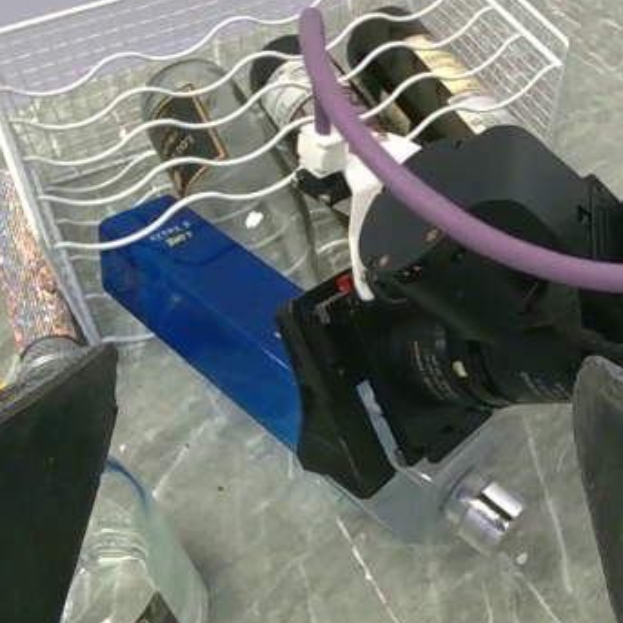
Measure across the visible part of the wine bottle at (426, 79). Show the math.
True size: about 6.1 cm
Edges: (400, 106), (451, 55)
Size in pixels = sqrt((451 - 400)^2 + (106 - 55)^2) = 72 px
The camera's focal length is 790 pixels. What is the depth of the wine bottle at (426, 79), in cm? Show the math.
Distance from the camera = focal length * true size / size in pixels = 790 * 6.1 / 72 = 66.9 cm
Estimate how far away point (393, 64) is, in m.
0.63
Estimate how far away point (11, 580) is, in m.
0.10
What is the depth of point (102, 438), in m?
0.14
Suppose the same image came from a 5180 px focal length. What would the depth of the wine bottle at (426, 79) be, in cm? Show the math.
Distance from the camera = focal length * true size / size in pixels = 5180 * 6.1 / 72 = 438.9 cm
